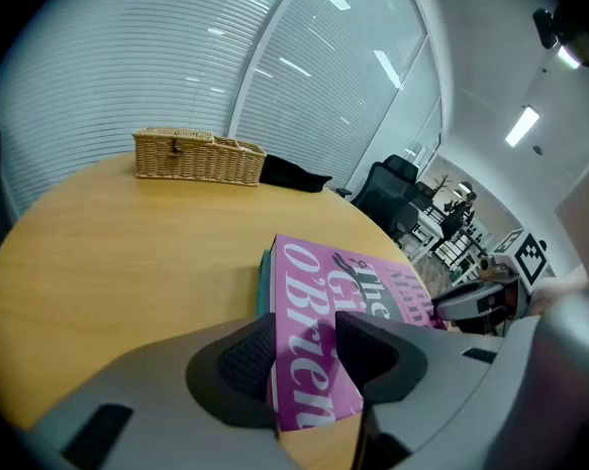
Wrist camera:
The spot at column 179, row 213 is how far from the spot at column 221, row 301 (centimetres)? Approximately 17.1 cm.
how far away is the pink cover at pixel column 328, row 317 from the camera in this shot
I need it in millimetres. Approximately 104 mm.
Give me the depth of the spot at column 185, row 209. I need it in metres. Approximately 0.233 m.
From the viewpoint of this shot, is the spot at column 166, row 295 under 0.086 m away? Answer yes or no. No.
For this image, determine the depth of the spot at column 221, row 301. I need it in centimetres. Approximately 14.8 cm.
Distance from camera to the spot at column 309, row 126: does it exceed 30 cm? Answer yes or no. Yes.
